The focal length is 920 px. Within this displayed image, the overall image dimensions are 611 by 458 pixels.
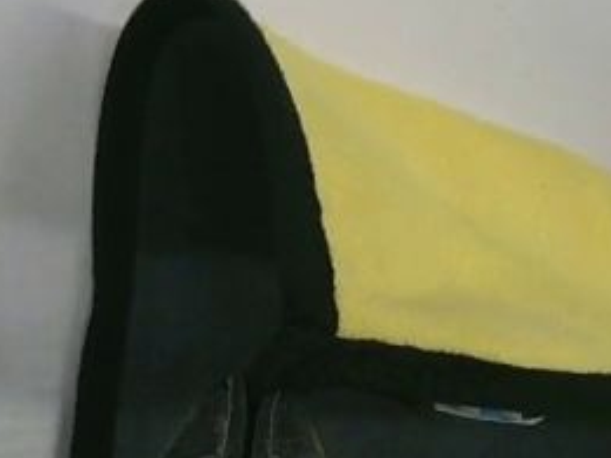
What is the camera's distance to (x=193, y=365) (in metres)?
0.23

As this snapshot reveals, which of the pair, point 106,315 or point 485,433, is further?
point 485,433

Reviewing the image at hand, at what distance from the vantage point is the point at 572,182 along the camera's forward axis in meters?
0.29

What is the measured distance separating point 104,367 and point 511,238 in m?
0.11

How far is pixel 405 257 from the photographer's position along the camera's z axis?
7.24 inches

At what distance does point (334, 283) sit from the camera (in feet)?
0.52

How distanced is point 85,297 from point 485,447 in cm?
13.9

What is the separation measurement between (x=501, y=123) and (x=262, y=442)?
218 mm

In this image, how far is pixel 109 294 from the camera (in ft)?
0.72

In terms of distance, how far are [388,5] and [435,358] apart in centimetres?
14.6

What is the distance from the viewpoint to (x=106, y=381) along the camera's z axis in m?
0.22

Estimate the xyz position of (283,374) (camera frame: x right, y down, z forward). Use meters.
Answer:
(-0.004, 0.025, 0.154)

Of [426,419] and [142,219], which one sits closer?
[142,219]

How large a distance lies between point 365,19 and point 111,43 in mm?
83

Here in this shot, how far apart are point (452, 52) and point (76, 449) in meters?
0.17

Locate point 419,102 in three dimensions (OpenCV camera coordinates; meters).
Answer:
(0.034, -0.038, 0.284)

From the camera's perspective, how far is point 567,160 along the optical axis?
12.02 inches

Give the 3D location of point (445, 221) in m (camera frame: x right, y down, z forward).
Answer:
(0.032, -0.001, 0.214)

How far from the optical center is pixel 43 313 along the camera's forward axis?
21.1cm

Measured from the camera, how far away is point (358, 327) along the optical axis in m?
0.15
